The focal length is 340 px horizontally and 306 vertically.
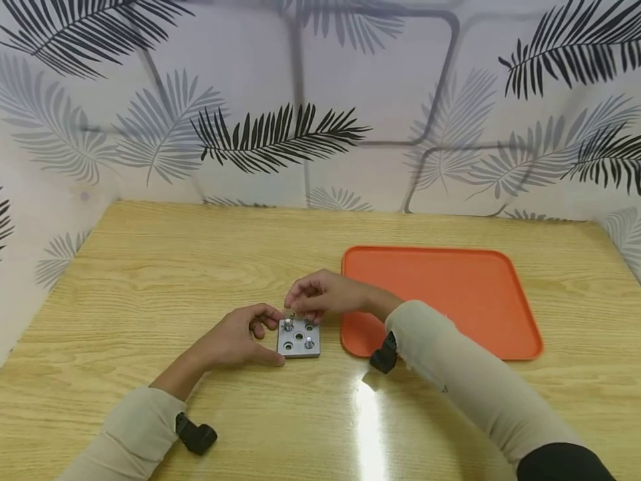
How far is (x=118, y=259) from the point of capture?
629mm

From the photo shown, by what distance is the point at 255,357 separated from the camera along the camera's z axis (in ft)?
1.51

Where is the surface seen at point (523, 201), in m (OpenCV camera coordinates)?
(0.387, -0.083, 0.627)

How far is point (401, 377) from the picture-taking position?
475mm

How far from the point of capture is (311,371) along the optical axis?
493 millimetres

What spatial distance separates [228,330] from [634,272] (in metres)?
0.71

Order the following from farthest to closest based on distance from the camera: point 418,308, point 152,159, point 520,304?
point 152,159 → point 520,304 → point 418,308

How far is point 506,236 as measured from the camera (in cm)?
64.9

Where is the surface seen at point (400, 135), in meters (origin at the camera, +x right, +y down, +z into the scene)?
(0.123, -0.179, 0.521)

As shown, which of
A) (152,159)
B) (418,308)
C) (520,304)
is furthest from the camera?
(152,159)

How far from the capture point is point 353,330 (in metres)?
0.52

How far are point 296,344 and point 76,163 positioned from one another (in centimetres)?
47.3

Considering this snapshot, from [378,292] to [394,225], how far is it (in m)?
0.26

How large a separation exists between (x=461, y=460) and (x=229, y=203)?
59.4 centimetres

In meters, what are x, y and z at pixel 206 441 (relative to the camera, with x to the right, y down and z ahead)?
(-0.133, 0.261, 0.416)

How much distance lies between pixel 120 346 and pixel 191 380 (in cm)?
17.9

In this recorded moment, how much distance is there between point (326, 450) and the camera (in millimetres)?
427

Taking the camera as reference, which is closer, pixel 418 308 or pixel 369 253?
pixel 418 308

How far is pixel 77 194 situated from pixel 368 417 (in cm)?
61.6

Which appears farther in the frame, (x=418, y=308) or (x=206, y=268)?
(x=206, y=268)

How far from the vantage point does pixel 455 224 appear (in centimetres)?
66.7

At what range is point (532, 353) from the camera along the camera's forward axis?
49.1 centimetres
